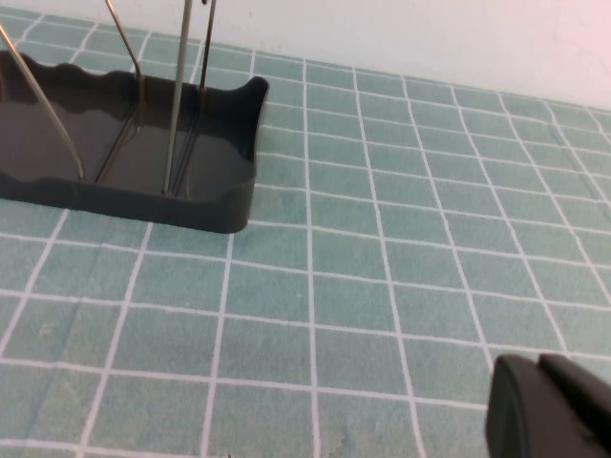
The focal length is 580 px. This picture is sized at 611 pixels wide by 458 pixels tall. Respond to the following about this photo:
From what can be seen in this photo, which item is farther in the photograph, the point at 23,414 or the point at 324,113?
the point at 324,113

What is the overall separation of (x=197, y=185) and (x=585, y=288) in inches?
10.42

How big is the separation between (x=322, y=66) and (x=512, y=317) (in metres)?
0.317

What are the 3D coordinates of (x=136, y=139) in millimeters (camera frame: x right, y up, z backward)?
(-119, 72, -412)

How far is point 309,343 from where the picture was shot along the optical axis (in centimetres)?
30.3

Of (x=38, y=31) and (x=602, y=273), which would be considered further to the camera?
(x=38, y=31)

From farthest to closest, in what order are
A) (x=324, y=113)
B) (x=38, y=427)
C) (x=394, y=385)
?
(x=324, y=113)
(x=394, y=385)
(x=38, y=427)

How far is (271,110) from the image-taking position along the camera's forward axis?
478mm

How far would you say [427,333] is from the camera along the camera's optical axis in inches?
12.82

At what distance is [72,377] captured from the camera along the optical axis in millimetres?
263

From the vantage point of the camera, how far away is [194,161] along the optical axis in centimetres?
40.5

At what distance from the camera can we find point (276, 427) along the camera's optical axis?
26.3cm

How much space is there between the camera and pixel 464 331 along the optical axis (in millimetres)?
333

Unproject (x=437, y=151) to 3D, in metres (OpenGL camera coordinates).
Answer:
(0.111, 0.075, -0.480)

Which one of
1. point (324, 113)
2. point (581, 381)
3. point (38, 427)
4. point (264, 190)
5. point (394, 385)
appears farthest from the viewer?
point (324, 113)

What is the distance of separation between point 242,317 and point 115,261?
7.8 cm

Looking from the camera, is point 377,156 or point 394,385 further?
point 377,156

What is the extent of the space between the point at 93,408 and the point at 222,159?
210mm

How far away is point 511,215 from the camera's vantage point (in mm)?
431

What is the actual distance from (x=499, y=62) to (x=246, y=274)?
1.258ft

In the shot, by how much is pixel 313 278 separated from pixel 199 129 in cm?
16.5

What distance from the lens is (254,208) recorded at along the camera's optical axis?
37.8cm

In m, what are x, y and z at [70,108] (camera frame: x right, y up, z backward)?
(-0.170, 0.097, -0.425)
